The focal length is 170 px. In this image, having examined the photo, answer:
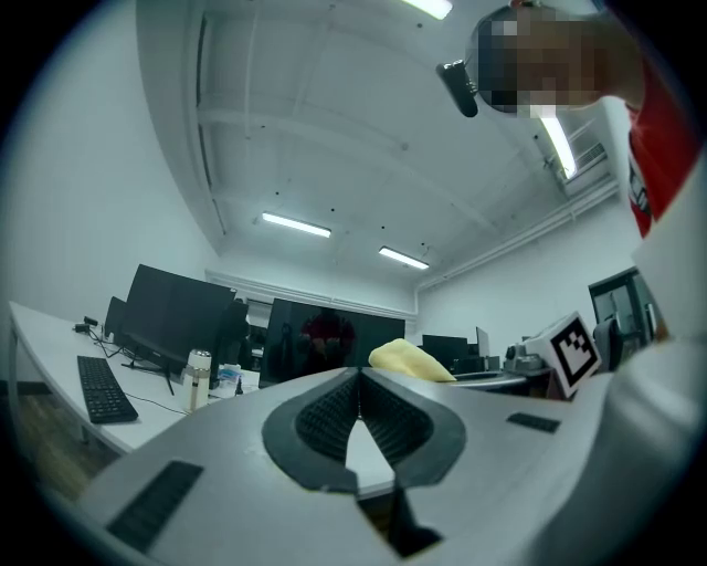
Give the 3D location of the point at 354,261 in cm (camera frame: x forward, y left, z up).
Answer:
(452.6, 4.0, 57.0)

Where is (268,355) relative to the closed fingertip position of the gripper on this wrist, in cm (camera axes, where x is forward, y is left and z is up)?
(47.2, 34.8, -23.5)

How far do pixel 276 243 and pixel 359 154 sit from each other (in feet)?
9.61

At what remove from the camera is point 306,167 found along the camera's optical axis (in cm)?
232.3

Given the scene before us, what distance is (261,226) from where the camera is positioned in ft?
11.58

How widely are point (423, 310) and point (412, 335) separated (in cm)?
77.5

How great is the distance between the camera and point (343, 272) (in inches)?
170.76

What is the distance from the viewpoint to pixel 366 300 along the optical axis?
4301 mm

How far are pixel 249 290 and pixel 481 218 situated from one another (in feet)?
16.45

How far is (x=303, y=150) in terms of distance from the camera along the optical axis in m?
2.07

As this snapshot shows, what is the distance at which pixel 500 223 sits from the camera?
102.86 inches

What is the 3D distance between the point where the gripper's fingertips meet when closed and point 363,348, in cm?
65.3

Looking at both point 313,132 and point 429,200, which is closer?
point 313,132

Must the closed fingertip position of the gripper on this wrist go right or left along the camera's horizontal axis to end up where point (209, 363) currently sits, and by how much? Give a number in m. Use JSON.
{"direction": "left", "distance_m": 0.487}

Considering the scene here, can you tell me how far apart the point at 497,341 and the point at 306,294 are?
403.8cm

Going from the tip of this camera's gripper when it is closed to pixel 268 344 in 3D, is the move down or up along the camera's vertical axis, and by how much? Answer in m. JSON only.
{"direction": "down", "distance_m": 0.192}

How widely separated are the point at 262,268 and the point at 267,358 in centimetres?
366.5

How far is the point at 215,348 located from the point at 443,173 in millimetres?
3136

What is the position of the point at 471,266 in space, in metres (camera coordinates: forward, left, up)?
(3.307, -2.598, 0.343)

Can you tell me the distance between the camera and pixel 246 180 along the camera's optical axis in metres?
2.50

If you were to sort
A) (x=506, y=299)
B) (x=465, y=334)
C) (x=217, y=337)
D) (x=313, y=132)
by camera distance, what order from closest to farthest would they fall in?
(x=217, y=337)
(x=313, y=132)
(x=506, y=299)
(x=465, y=334)

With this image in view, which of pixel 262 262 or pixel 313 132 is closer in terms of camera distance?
pixel 313 132

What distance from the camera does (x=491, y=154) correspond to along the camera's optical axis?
5.343ft

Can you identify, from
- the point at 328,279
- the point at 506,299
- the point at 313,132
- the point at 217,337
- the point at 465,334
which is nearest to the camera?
the point at 217,337

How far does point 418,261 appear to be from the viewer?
333.9cm

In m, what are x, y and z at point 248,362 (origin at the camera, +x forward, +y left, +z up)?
(1.273, 0.973, -0.724)

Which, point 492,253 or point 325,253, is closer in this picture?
point 492,253
